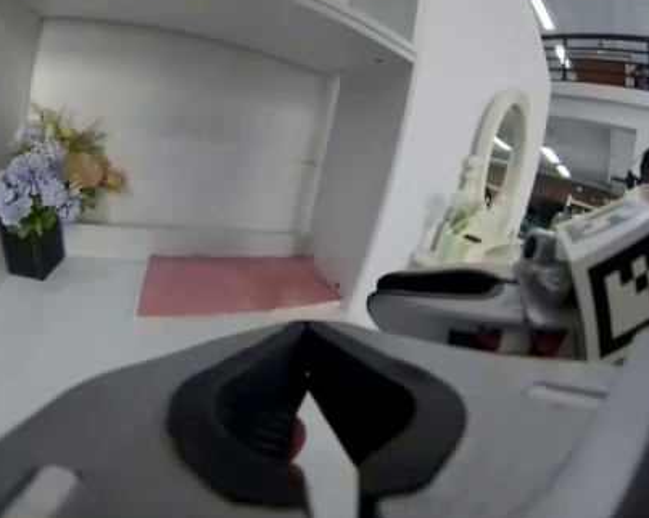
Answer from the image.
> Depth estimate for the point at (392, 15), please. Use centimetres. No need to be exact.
Roughly 30 cm
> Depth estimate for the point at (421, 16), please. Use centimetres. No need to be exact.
Roughly 27 cm
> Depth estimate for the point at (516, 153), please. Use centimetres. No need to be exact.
Roughly 114 cm
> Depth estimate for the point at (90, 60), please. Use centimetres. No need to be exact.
Roughly 23 cm
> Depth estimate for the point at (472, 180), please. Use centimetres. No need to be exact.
Roughly 90 cm
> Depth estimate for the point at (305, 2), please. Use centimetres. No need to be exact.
Roughly 20 cm
